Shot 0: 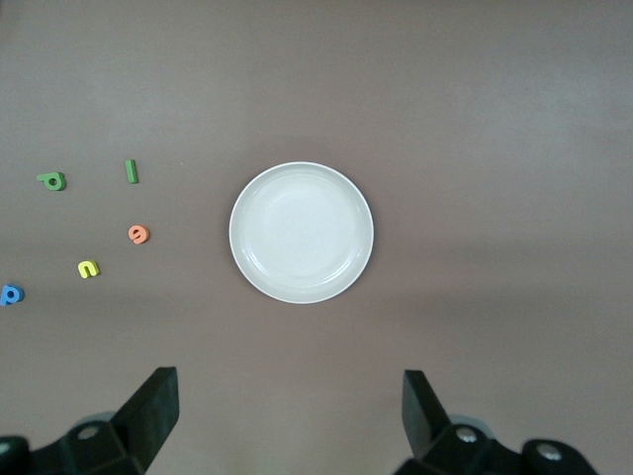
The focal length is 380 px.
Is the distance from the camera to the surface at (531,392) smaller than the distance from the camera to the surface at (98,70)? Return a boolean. False
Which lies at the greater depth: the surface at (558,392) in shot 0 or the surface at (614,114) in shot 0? The surface at (558,392) in shot 0.
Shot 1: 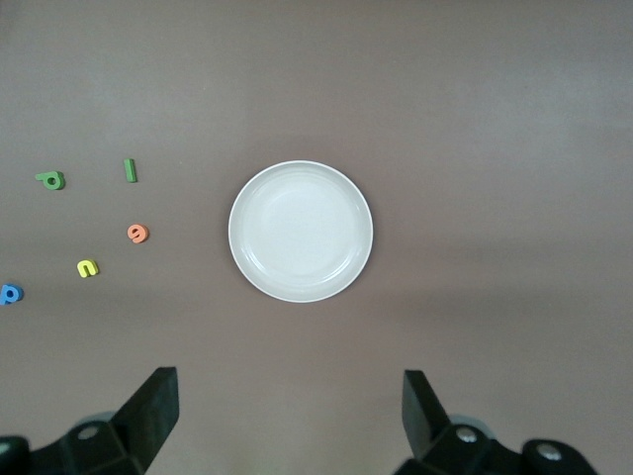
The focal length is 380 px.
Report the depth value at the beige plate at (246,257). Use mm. ~544 mm.
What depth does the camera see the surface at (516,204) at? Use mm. ~540 mm.
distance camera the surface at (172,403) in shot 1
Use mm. ~146 mm.
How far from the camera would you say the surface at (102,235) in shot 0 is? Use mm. ~551 mm.
